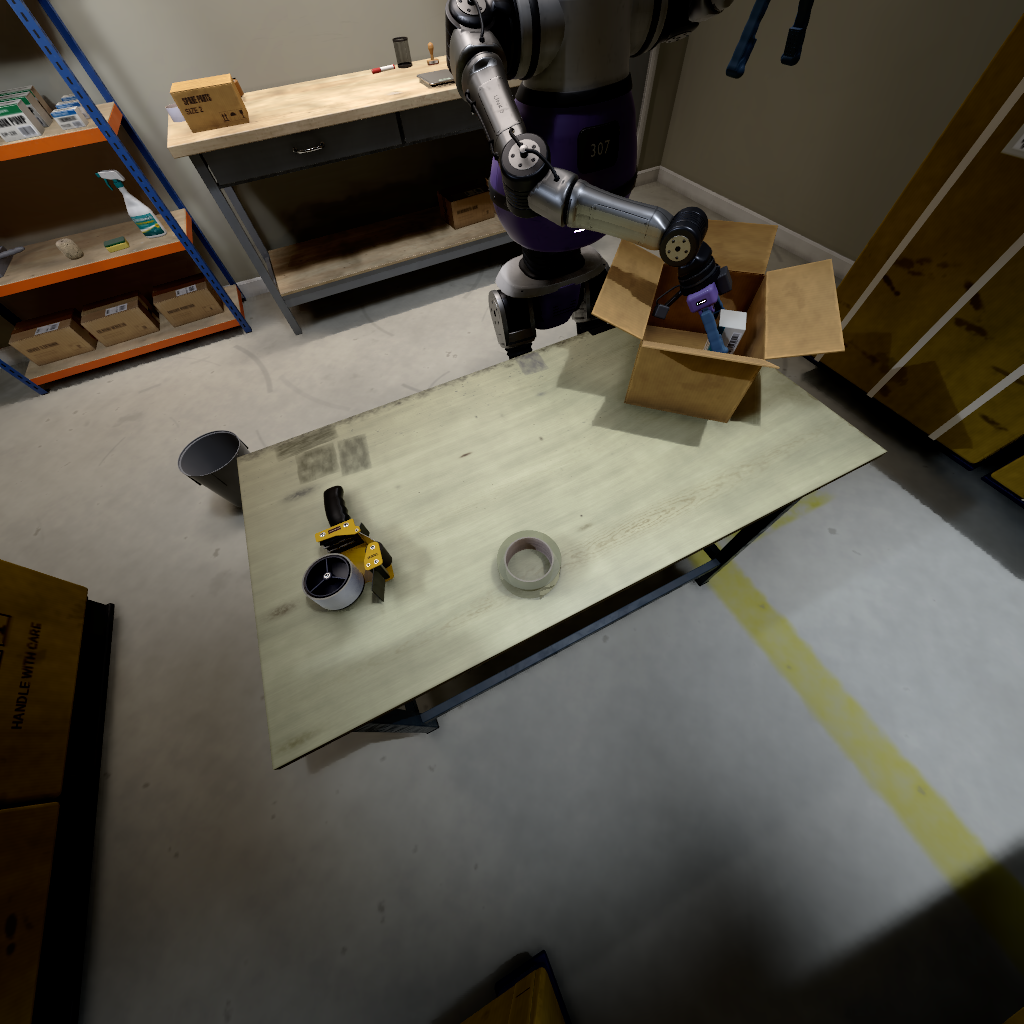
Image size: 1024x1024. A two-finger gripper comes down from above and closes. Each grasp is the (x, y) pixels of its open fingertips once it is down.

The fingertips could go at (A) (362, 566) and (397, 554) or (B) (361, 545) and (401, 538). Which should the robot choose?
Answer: A

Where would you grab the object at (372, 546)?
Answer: [[364, 572], [395, 558]]

